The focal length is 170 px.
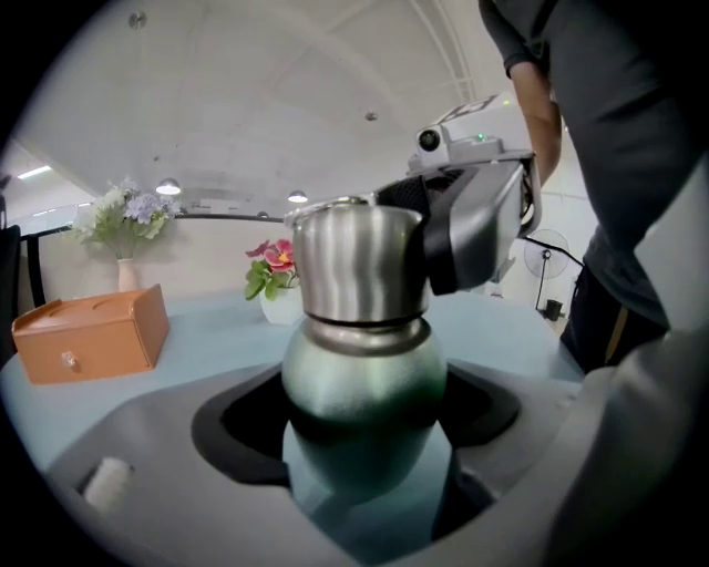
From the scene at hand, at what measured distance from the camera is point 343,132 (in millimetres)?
2626

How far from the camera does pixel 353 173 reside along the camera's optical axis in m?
3.770

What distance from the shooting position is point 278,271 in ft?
0.775

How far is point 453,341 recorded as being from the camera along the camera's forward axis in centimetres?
23.7

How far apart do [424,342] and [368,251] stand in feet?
0.167

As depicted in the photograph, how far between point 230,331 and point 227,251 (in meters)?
0.362

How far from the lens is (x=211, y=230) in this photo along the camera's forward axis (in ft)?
1.351

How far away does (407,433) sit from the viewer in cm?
6.6

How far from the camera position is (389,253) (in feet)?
0.206

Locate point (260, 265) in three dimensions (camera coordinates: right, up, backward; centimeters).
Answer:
(-14.4, 2.4, -22.9)

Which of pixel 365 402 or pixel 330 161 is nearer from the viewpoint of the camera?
pixel 365 402

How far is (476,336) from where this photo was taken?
0.250 metres

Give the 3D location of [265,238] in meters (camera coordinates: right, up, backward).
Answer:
(-0.336, 0.157, -0.558)

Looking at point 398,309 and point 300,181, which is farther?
point 300,181

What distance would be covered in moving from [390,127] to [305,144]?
1756 millimetres

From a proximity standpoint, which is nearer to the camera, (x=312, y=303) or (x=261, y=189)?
(x=312, y=303)

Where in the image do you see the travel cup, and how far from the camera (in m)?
(360,360), 0.064 m

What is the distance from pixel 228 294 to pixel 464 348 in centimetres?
60.7
